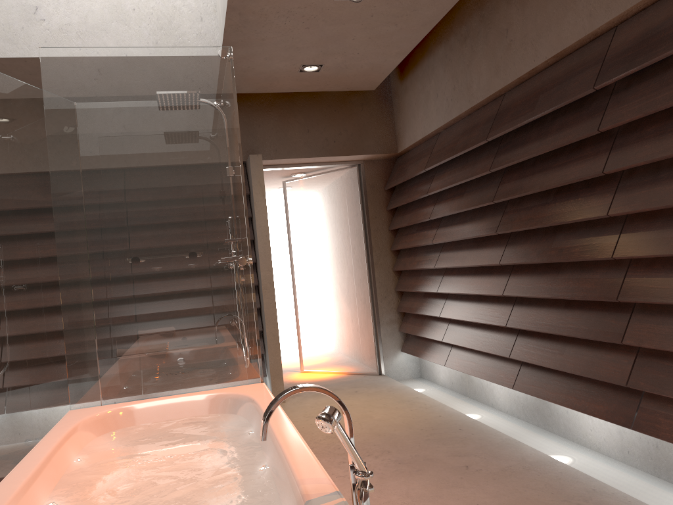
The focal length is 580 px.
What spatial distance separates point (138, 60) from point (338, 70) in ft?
6.10

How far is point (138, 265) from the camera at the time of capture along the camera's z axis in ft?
9.18

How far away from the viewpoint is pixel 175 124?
2.87 m

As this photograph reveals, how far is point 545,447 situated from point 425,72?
111 inches

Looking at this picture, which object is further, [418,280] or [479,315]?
[418,280]

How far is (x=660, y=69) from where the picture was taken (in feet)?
7.73

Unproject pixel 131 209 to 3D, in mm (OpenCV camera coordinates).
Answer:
(-988, -207, 2803)

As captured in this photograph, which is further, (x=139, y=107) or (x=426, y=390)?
(x=426, y=390)

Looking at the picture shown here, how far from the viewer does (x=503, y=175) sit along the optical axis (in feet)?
11.7

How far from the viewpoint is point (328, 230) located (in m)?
5.68

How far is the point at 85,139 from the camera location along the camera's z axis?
109 inches

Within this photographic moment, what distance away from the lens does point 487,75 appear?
3.62 meters

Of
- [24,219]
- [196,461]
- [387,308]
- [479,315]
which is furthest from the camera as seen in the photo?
[387,308]

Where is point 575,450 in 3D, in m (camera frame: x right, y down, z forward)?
(1.28, 1.06, 3.13)

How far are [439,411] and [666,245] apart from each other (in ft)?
6.70

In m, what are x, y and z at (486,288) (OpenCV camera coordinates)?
(0.97, 0.23, 3.76)

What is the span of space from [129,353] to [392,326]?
3.05 m

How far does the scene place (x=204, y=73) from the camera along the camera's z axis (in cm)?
292

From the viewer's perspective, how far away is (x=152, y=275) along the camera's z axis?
2811 millimetres

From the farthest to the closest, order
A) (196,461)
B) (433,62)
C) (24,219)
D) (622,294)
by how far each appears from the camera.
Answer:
(433,62) → (24,219) → (622,294) → (196,461)

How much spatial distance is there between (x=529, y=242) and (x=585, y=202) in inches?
22.1

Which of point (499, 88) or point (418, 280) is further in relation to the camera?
point (418, 280)

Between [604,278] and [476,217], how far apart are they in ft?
4.24
